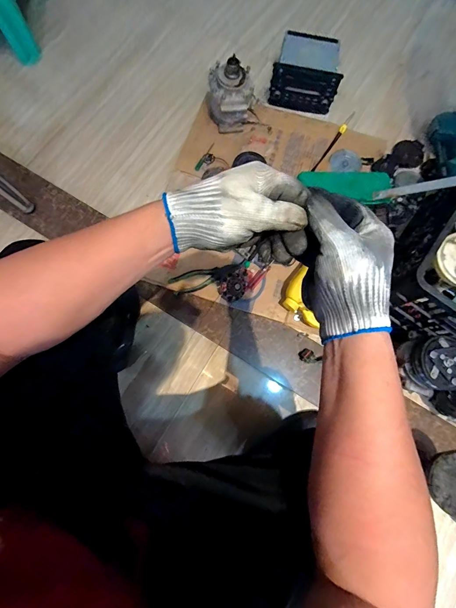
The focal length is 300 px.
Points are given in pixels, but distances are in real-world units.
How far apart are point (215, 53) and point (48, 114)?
63.0cm

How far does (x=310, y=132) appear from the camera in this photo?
3.263ft

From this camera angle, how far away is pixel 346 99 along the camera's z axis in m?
1.038

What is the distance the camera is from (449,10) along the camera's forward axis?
3.913 ft

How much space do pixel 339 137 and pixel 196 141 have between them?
0.477 metres

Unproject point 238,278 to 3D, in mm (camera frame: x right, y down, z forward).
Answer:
(30, -71, 820)

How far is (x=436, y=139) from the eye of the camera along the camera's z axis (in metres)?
0.974

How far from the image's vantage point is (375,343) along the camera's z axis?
243 mm

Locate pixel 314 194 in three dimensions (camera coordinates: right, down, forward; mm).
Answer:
(81, -103, 278)

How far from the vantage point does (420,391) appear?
686 millimetres

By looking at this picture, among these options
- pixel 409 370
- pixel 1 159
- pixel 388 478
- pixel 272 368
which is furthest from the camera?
pixel 1 159

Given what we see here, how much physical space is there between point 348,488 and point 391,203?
2.950ft

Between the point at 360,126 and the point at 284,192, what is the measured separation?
3.244ft

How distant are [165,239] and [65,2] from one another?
151.6 centimetres

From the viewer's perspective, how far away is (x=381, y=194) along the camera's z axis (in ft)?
2.489

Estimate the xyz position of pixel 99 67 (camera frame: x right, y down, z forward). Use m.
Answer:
(-0.473, -0.871, 1.089)

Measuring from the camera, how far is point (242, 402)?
0.788 m

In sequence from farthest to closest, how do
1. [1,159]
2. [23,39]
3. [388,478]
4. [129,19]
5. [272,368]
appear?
[129,19] > [23,39] > [1,159] > [272,368] > [388,478]

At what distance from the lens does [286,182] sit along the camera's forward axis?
0.271 meters

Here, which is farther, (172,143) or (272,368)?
(172,143)

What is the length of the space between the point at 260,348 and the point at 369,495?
1.952ft

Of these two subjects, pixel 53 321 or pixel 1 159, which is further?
pixel 1 159

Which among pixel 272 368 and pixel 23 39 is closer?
pixel 272 368
